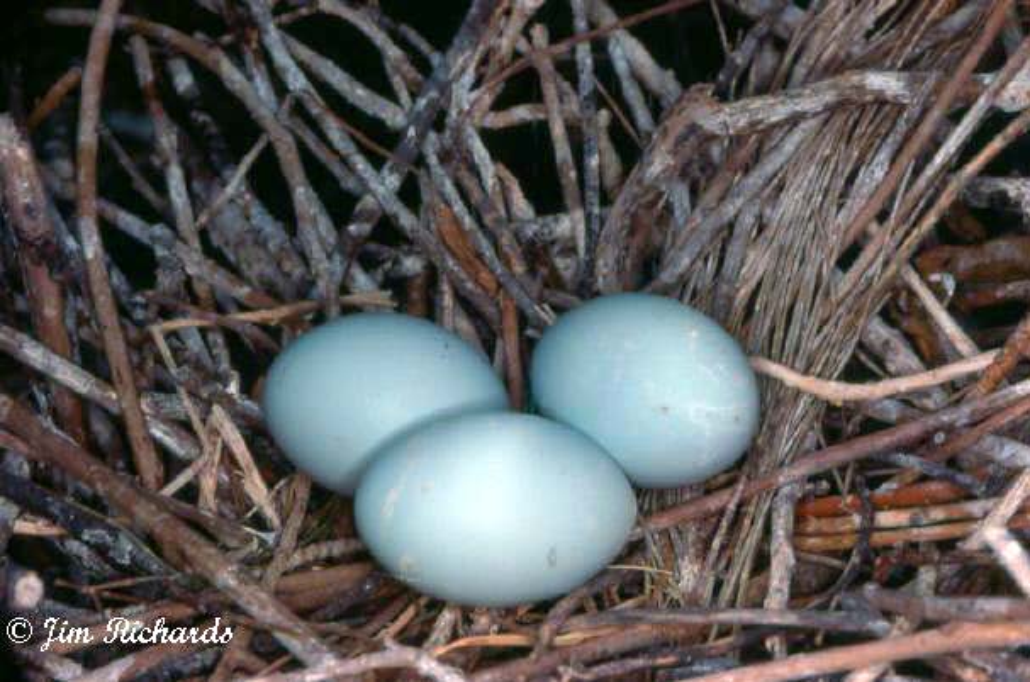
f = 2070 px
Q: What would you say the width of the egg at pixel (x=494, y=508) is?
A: 2.8 centimetres.
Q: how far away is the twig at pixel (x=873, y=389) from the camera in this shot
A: 32.6 centimetres.
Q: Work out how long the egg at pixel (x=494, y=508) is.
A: 4.1 centimetres.
